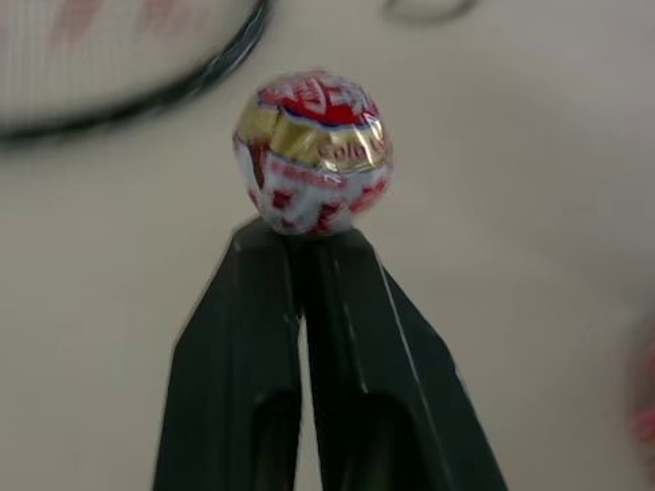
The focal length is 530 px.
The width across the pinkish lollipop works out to 2cm.
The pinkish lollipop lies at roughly 8cm from the camera.
